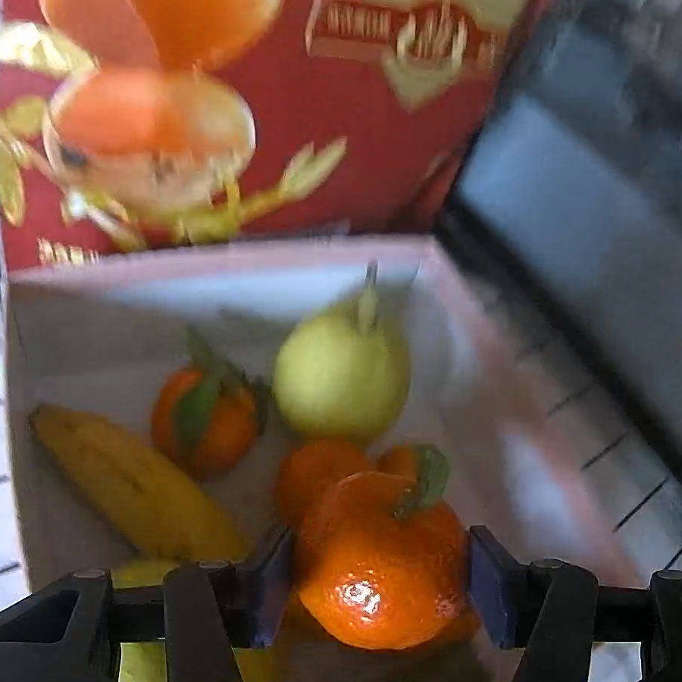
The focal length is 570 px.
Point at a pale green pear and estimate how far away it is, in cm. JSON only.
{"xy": [341, 380], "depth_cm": 22.4}
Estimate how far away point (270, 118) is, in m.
0.205
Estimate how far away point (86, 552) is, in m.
0.193
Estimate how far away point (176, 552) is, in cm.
17.8
